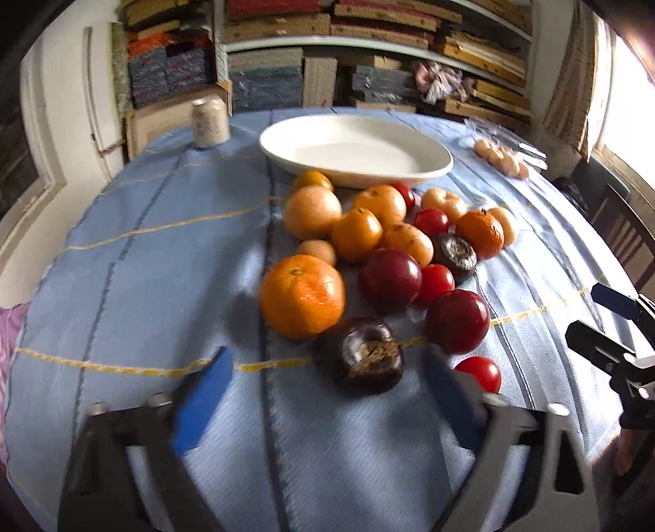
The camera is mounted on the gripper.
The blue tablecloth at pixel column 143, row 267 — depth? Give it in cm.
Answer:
Roughly 18.2cm
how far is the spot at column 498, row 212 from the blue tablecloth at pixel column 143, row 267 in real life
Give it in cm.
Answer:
Roughly 34.7cm
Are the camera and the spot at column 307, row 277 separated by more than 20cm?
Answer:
No
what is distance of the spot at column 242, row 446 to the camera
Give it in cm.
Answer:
Roughly 10.4cm
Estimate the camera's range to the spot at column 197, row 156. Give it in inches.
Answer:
Roughly 13.6in
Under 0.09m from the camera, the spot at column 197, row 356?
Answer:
No
